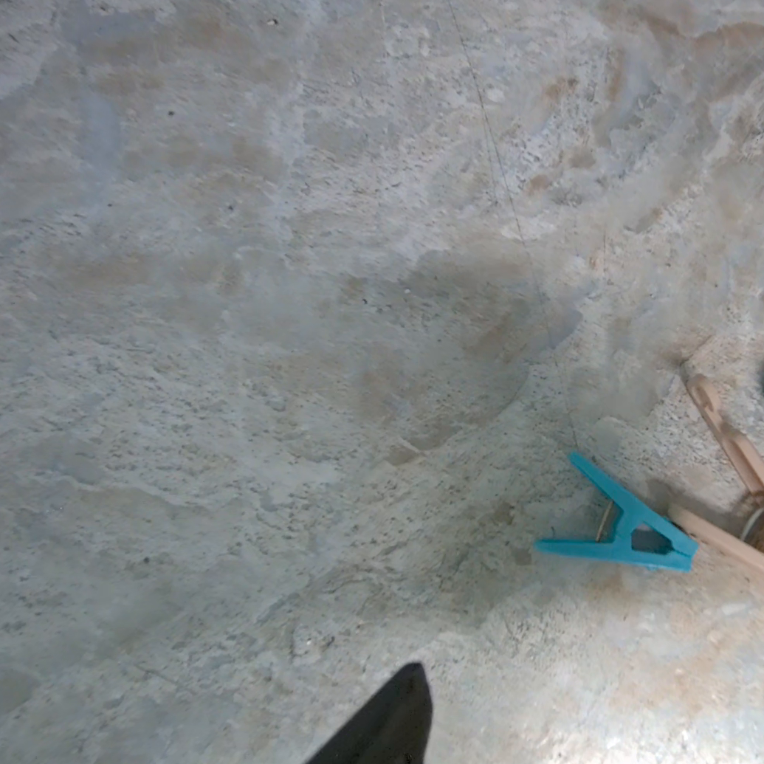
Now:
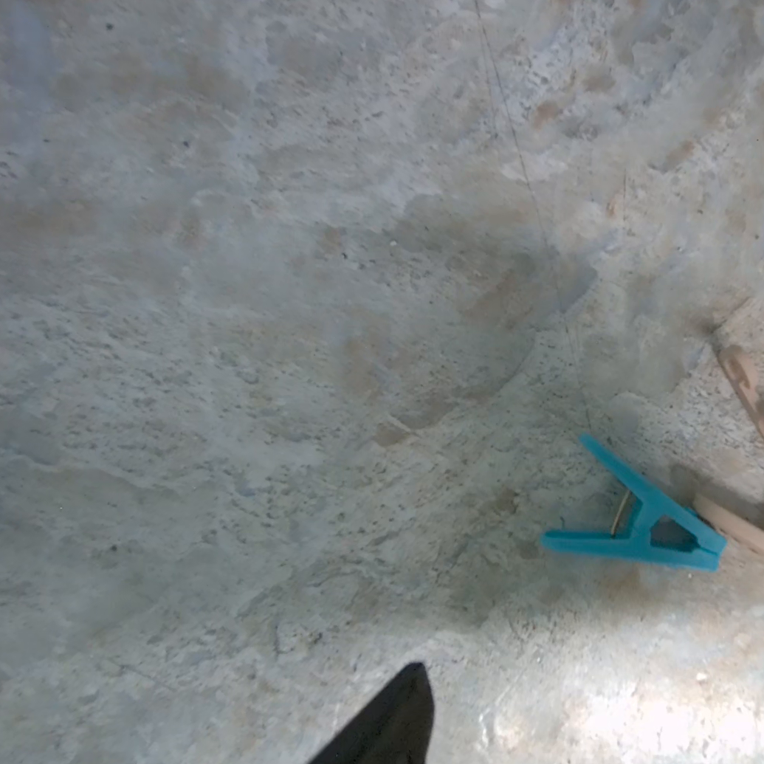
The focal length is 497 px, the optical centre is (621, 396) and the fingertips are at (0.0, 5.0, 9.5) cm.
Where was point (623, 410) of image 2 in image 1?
[605, 432]
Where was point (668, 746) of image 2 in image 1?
[650, 738]
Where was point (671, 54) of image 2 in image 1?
[641, 138]
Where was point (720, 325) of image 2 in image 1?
[687, 359]
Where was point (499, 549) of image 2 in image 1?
[496, 557]
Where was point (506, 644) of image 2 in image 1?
[502, 643]
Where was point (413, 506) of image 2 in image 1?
[420, 519]
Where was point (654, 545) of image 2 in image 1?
[634, 549]
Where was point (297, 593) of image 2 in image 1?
[313, 599]
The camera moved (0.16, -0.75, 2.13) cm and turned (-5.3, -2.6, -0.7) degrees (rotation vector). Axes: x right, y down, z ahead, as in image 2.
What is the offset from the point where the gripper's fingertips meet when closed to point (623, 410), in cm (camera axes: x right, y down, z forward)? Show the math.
In image 1: (605, 432)
Lens distortion: small
Corrected for the turn = (605, 432) rotated by (5.3, 2.6, 0.7) degrees = (627, 386)
Shift in y = 386 - 410 = -24 px
Pixels from centre = 386 - 396 = -10 px
Depth = (focal length × move down - pixels from centre × move ahead) / shift = (497 × (-0.75) - (-10) × 2.13) / (-24) = (-372.75 - (-21.3)) / (-24) = -351.45 / (-24) = 14.6 cm
Right of the camera = (x - centre x) × depth / focal length = (623 - 621) × 14.6 / 497 = 0.1 cm
Down from the camera = (y - centre y) × depth / focal length = (410 - 396) × 14.6 / 497 = 0.4 cm
Offset = (right, down, depth) - fingertips = (0.1, 0.4, 14.6) - (0.0, 5.0, 9.5) = (0.1, -4.6, 5.1) cm
Between the fingers? no
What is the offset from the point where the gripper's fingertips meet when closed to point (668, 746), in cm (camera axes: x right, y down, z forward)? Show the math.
In image 1: (650, 738)
Lens distortion: small
Corrected for the turn = (650, 738) rotated by (5.3, 2.6, 0.7) degrees = (667, 676)
Shift in y = 676 - 746 = -70 px
Pixels from centre = 676 - 396 = 280 px
Depth = (focal length × move down - pixels from centre × move ahead) / shift = (497 × (-0.75) - 280 × 2.13) / (-70) = (-372.75 - 596.4) / (-70) = -969.15 / (-70) = 13.8 cm
Right of the camera ≈ 1.3 cm
Down from the camera ≈ 9.1 cm
Offset = (right, down, depth) - fingertips = (1.3, 9.1, 13.8) - (0.0, 5.0, 9.5) = (1.3, 4.1, 4.3) cm
Between the fingers? no
